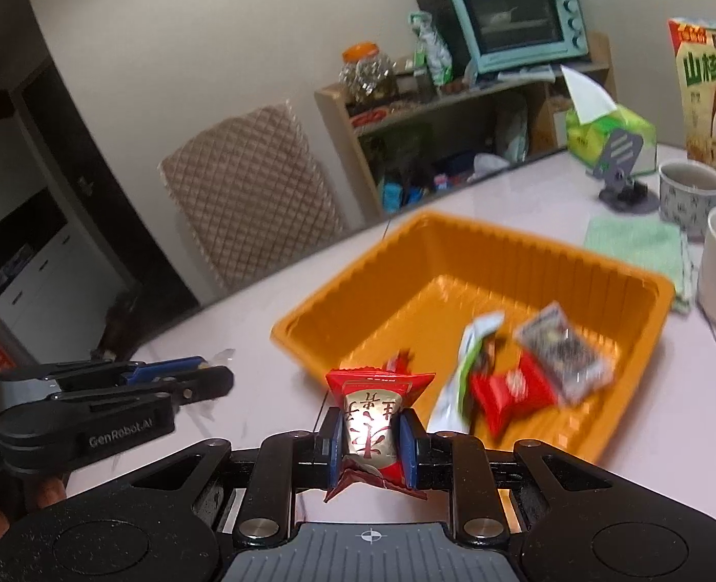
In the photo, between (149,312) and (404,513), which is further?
(149,312)

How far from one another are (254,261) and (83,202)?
93.46 inches

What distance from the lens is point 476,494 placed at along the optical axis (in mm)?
64

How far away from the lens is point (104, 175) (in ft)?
7.830

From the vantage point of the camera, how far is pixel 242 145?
1.009 meters

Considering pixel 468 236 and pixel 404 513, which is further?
pixel 468 236

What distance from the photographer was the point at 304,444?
0.094 meters

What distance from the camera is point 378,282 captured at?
384 millimetres

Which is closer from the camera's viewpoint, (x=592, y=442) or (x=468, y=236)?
(x=592, y=442)

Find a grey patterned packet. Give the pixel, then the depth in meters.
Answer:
(564, 358), 0.254 meters

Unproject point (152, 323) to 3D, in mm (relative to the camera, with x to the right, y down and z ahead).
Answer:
(-1385, 195, 2321)

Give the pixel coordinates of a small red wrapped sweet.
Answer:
[397,363]

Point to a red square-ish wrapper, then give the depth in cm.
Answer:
(513, 397), 24.3 cm

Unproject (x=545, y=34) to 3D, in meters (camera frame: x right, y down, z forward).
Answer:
(0.568, -0.822, 0.898)

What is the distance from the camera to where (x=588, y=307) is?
28.1cm

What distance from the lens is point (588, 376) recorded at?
23.5cm

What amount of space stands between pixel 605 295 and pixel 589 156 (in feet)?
1.120

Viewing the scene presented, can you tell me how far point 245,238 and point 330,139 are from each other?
46.1 centimetres

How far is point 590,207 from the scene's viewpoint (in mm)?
428

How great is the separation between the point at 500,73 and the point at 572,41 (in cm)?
32.3
